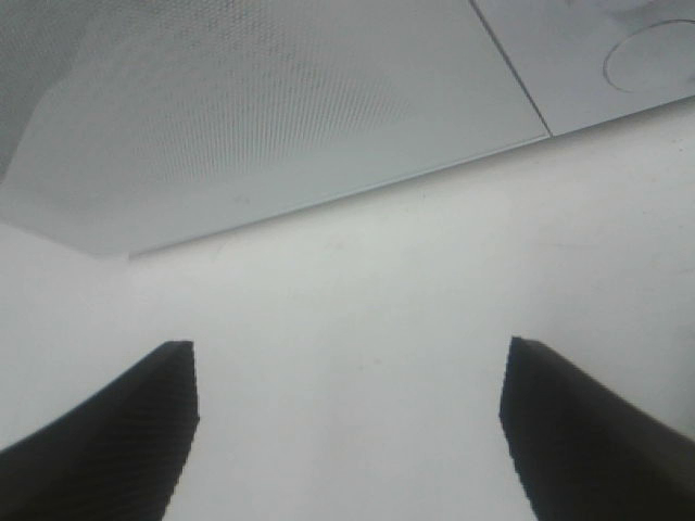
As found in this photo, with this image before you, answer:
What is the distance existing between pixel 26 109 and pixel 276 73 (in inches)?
4.88

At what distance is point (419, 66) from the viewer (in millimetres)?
213

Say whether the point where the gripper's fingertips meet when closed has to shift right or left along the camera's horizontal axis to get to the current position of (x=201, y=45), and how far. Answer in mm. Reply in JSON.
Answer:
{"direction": "left", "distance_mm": 56}

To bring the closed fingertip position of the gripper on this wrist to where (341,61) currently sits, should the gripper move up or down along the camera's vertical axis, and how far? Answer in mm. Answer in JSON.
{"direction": "up", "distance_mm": 101}

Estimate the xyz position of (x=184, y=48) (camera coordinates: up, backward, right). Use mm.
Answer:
(74, -211, -63)

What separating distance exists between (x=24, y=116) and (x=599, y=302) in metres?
0.272

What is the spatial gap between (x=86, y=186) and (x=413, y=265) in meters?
0.197

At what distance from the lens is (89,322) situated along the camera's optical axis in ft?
1.426

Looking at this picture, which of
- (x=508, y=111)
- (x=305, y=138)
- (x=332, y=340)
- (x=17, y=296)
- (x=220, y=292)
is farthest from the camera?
(x=17, y=296)

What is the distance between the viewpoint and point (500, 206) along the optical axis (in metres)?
0.266

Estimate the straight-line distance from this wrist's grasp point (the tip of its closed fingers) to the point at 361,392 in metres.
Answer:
0.154

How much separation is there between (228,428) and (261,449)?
0.029m

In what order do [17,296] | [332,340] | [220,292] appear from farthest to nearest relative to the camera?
1. [17,296]
2. [220,292]
3. [332,340]

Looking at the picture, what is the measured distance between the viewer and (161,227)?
1.210ft

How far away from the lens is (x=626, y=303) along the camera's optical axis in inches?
8.52

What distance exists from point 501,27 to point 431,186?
0.370ft

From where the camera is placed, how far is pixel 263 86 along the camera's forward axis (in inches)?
9.06

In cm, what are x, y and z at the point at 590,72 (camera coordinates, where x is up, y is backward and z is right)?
(6.4, -20.8, 9.2)

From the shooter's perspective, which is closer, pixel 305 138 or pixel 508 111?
pixel 508 111

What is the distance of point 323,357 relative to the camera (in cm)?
29.0

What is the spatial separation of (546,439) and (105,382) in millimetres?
369

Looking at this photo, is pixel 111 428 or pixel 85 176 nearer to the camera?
pixel 111 428

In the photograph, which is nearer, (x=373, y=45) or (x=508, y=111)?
(x=373, y=45)

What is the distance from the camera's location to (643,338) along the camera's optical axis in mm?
208

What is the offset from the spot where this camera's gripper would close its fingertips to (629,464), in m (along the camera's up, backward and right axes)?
(0.001, 0.047, 0.037)

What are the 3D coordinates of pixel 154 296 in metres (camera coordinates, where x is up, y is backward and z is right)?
(-0.042, -0.399, -0.141)

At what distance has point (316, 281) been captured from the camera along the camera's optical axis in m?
0.314
